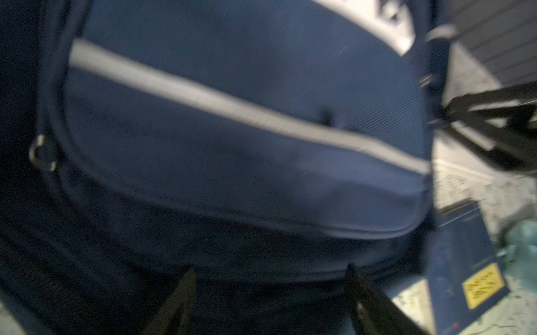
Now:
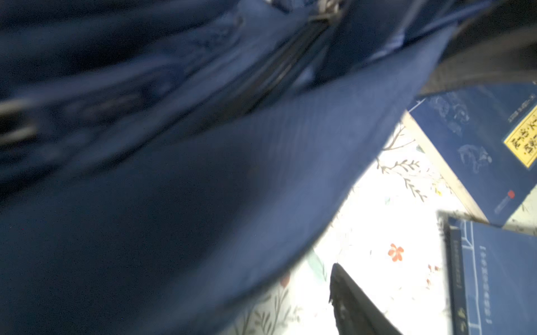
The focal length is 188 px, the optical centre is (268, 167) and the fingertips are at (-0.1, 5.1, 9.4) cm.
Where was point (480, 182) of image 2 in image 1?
[441, 309]
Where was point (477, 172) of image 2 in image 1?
[442, 301]
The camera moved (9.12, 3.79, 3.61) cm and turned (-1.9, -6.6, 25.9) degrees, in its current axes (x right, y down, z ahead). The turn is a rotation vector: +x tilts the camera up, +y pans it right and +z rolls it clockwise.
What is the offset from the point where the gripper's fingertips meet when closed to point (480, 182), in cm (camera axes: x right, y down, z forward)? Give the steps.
Same point in image 1: (441, 309)
Lens distortion: small, but non-square pixels can throw off triangulation
Depth by eye ≈ 16.6 cm
Right of the camera = (x - centre x) × depth / focal length = (480 - 268) × 16.6 / 188 = 18.7 cm
Down from the camera = (y - centre y) × depth / focal length = (182 - 167) × 16.6 / 188 = 1.3 cm
From the fingertips = (right, down, depth) - fingertips = (18.7, 1.3, 16.6) - (-0.1, 5.1, 9.4) = (18.8, -3.8, 7.2) cm
Between the fingers? no
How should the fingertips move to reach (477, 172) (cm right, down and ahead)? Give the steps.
Same point in image 1: (442, 301)
Lens distortion: small, but non-square pixels can throw off triangulation
Depth by eye ≈ 16.7 cm
Right of the camera = (x - centre x) × depth / focal length = (477 - 268) × 16.7 / 188 = 18.6 cm
Down from the camera = (y - centre y) × depth / focal length = (172 - 167) × 16.7 / 188 = 0.4 cm
From the fingertips = (right, down, depth) - fingertips = (18.6, 0.4, 16.7) - (-0.1, 5.1, 9.4) = (18.7, -4.7, 7.3) cm
Between the fingers? no
